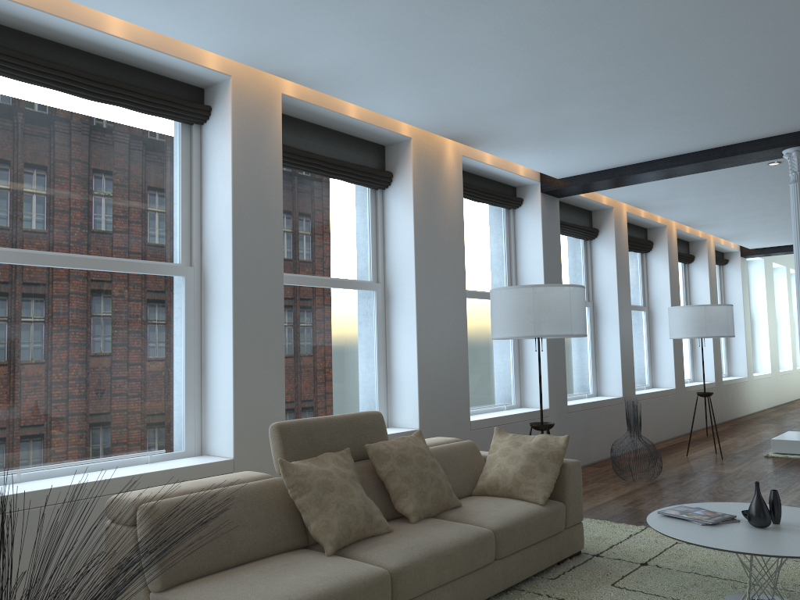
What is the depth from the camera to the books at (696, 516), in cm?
351.4
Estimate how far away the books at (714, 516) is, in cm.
351.9
